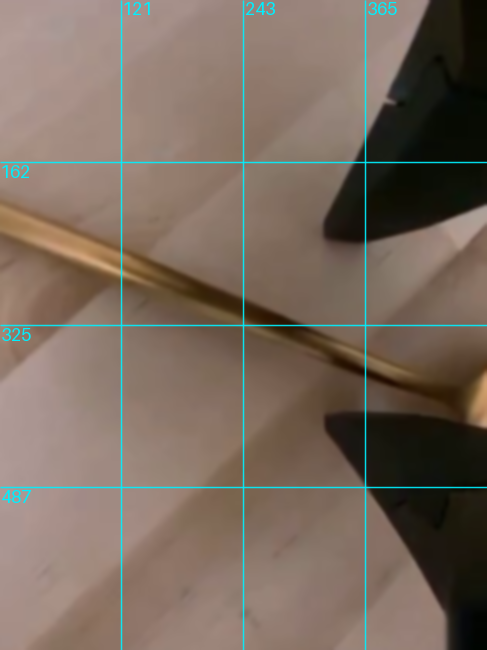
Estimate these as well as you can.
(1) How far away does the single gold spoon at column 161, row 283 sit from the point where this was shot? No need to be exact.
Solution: Somewhere near 10 centimeters.
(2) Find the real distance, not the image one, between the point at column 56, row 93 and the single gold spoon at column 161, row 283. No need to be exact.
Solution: Best guess: 4 centimeters.
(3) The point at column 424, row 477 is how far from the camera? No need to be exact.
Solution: 6 centimeters from the camera.
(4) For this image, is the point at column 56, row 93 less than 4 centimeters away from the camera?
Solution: no
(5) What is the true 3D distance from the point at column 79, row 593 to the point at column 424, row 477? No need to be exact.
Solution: Roughly 7 centimeters.
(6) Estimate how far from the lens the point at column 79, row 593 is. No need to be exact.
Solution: It's 9 centimeters away.
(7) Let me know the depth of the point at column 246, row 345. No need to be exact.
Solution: Its depth is about 10 centimeters.
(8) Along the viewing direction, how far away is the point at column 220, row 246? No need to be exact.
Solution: The depth is 10 centimeters.
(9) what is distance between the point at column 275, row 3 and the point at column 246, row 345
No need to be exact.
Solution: Around 7 centimeters.
